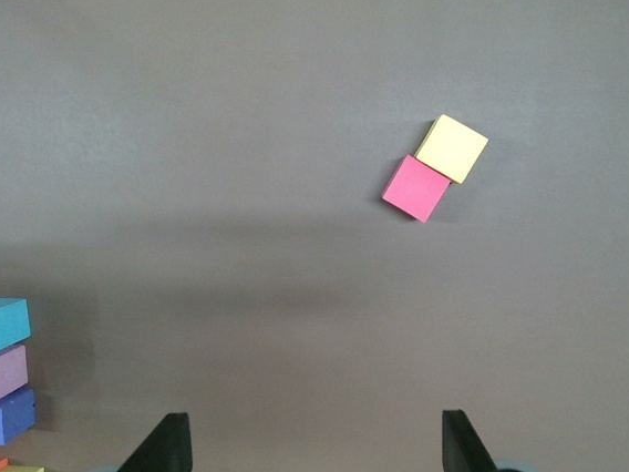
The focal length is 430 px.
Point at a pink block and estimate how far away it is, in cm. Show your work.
Position in the image: (415, 187)
Endpoints: (393, 175), (438, 202)
Size in pixels = √((438 - 393)² + (202 - 175)²) = 52 px
Real size ≈ 6.2 cm
Distance from the camera = focal length × real size / size in pixels = 430 × 6.2 / 52 = 51.3 cm
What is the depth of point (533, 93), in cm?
53.1
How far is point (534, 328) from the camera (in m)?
0.59
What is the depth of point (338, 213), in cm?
57.8
